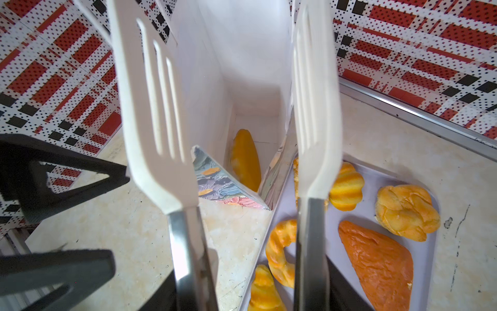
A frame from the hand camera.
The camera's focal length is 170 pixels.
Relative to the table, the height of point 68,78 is 0.120 m.
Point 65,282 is 0.307 m above the table.
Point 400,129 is 0.000 m above the table.
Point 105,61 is 0.092 m above the table.
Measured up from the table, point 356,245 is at 0.036 m.
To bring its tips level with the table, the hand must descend 0.276 m.
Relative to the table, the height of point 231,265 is 0.000 m.
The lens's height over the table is 0.380 m.
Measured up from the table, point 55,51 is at 0.164 m.
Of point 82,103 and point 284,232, point 284,232 is lower.
